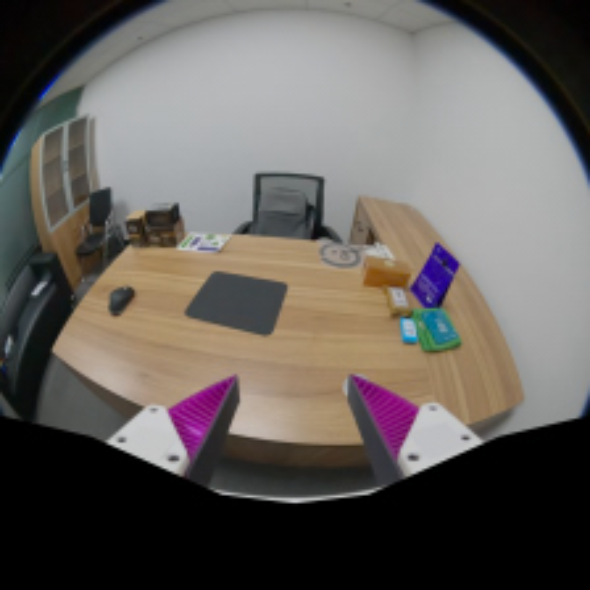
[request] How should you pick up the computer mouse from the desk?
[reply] Grip it gently by its two sides and lift it straight up, without squeezing hard or pressing its buttons.
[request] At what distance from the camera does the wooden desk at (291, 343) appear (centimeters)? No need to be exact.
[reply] 55 cm
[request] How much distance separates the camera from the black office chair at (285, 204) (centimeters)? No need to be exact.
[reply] 121 cm
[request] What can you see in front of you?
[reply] I can see a wooden desk with a mouse, a dark mat, some small boxes and colourful packets on it, with office chairs and a cabinet around it.
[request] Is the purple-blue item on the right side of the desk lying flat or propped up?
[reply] It is propped up at a slant.
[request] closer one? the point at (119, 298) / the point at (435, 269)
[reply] the point at (119, 298)
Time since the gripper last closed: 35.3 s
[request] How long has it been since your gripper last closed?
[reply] 35.3 seconds
